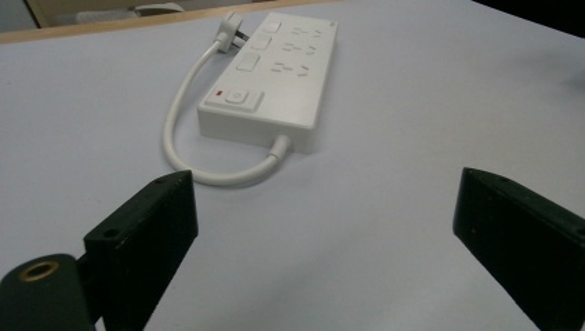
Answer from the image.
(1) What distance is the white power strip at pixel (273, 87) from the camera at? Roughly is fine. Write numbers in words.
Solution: Twenty-four centimetres
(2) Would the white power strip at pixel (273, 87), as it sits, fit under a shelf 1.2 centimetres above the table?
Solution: No
